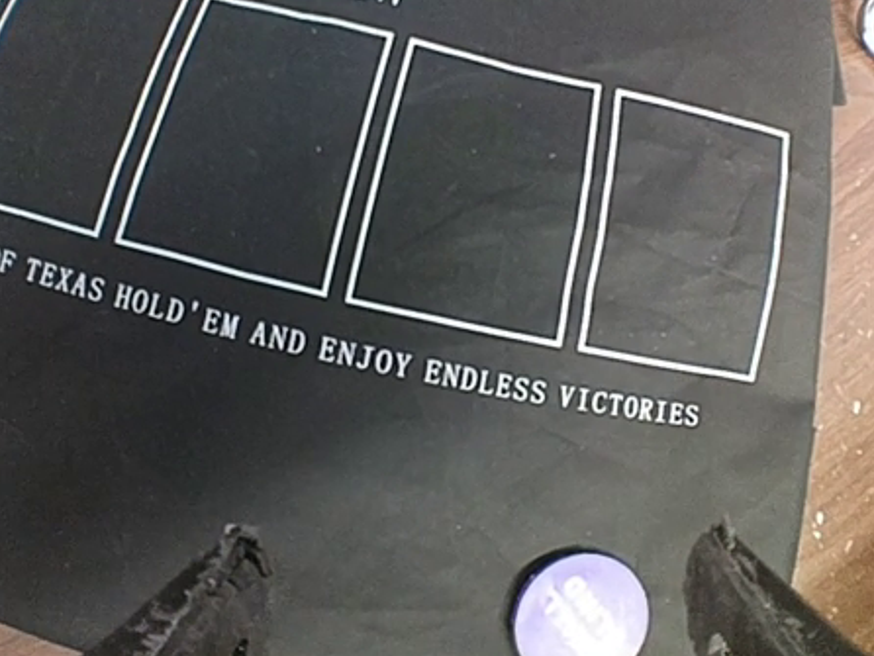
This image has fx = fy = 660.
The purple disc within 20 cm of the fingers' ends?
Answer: yes
